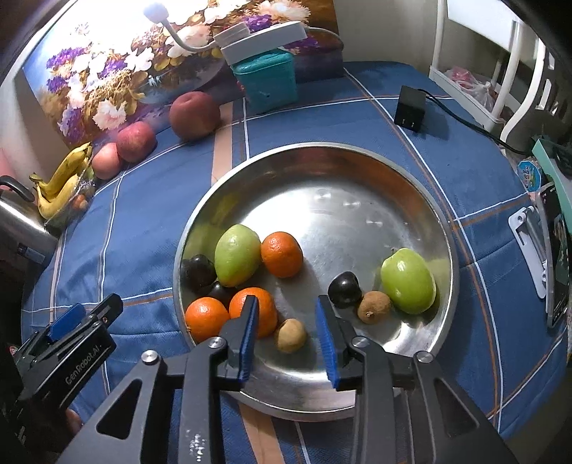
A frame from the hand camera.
Tell me how far into the scene the spot at (350,342) sits, measured from the camera. No need to be exact. Spell it out.
Answer:
eight centimetres
how far the metal dish near (357,157) from the spot at (409,133)
No need to be exact. Spell it out.
Answer:
twelve centimetres
what depth is the metal dish near (357,157) at
No need to be exact. Spell it out.
Answer:
nineteen centimetres
From the camera, how far is the spot at (290,120)? No need to be exact. Spell it out.
Answer:
twenty-six centimetres
